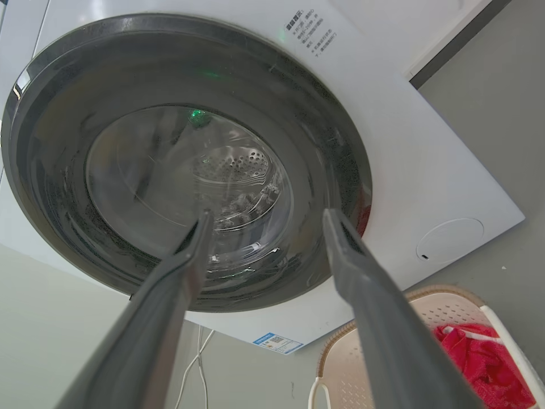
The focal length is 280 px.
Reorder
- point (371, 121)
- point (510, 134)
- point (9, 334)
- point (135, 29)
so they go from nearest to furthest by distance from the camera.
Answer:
point (135, 29), point (371, 121), point (510, 134), point (9, 334)

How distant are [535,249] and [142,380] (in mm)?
617

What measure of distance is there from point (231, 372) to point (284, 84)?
1.03 m

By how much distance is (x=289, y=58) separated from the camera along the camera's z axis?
0.844 feet

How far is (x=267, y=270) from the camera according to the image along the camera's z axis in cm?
49.7

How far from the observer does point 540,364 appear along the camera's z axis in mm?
391

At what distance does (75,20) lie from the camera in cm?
27.6

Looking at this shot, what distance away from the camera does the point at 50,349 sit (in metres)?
1.00

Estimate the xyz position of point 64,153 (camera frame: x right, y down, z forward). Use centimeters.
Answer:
(-26.7, -6.6, 34.5)

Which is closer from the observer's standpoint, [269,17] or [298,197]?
[269,17]

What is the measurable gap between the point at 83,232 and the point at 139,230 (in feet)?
0.28

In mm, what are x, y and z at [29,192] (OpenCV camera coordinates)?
(-337, -17, 368)

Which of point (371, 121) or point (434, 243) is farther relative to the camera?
point (434, 243)

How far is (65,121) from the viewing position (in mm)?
310

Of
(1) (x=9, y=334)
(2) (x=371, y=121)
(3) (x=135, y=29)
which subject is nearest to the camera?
(3) (x=135, y=29)

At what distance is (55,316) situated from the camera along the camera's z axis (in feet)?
3.27

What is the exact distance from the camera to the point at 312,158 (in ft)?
1.12

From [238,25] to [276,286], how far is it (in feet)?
1.32

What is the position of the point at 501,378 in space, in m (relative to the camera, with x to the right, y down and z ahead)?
(0.322, 0.246, 0.392)

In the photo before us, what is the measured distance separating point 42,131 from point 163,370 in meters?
0.37

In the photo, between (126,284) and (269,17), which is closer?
(269,17)

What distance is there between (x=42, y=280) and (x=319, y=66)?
1179 mm

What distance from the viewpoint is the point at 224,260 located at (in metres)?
0.52
